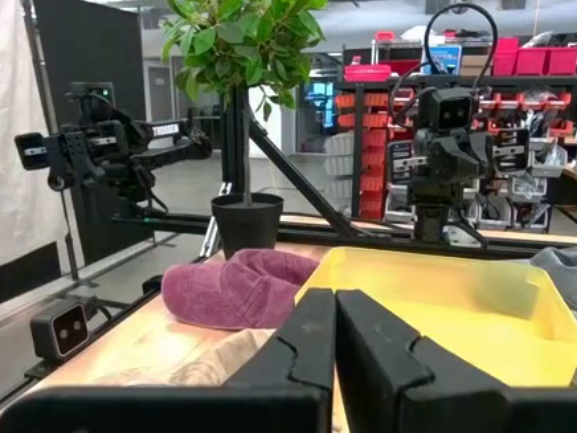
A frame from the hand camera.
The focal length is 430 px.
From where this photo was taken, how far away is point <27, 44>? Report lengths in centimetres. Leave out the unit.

229.5

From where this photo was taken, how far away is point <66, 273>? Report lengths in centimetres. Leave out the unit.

278.3

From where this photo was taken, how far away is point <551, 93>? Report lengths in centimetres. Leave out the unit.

182.3

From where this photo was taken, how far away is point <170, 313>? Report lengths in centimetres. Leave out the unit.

51.6

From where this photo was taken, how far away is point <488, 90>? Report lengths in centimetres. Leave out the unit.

188.8

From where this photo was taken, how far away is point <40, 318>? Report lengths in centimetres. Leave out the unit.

40.1

